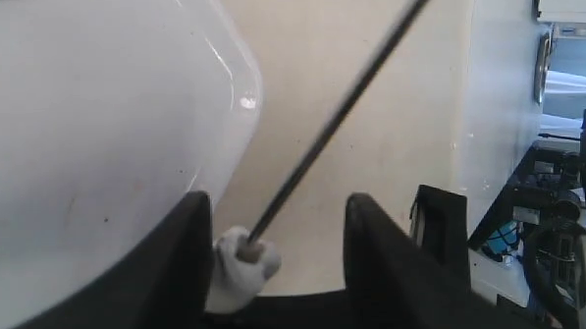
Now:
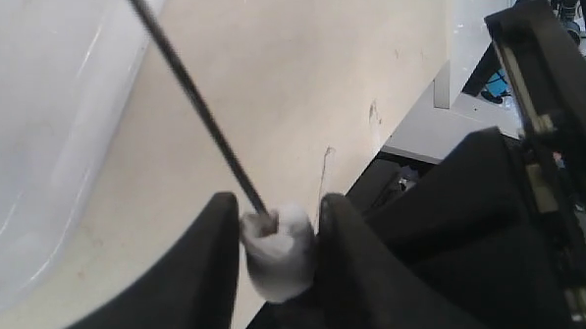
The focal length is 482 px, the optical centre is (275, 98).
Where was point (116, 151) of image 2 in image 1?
hidden
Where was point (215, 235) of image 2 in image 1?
on the gripper
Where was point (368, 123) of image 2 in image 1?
hidden
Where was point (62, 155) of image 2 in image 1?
hidden
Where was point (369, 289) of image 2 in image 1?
on the gripper
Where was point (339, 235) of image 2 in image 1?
on the gripper
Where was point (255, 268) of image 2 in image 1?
moved
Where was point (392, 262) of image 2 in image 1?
on the gripper
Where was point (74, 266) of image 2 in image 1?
out of view
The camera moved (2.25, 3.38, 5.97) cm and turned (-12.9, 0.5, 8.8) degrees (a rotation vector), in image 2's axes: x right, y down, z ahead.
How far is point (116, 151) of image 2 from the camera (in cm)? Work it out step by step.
Same point in image 1: hidden, so can't triangulate
Depth ≈ 19.7 cm
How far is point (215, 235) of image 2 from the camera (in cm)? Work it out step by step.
Same point in image 1: it moves with the camera, so can't triangulate
Depth ≈ 9.3 cm
